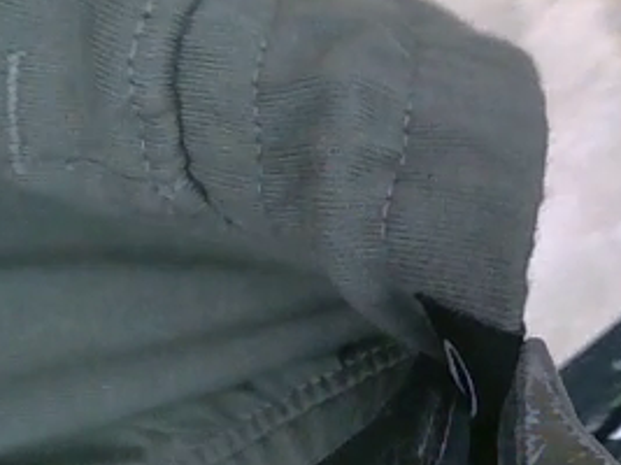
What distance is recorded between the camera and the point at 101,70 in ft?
0.676

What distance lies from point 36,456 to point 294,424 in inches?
2.50

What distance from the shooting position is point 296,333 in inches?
10.22

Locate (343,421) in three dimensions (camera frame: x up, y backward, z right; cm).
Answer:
(-4.8, -26.3, 0.9)

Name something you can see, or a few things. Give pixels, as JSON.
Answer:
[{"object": "olive shorts", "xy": [8, 208]}]

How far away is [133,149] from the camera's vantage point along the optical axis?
0.208 meters

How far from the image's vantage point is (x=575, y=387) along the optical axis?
328 millimetres

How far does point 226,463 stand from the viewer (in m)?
0.272

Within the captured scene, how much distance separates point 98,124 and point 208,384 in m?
0.083

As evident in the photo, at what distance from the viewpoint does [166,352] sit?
10.25 inches

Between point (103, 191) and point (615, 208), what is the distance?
175 mm

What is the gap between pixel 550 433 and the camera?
9.9 centimetres

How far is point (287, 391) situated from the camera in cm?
26.9

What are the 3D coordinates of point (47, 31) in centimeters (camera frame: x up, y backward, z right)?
(3.9, -20.7, -4.9)
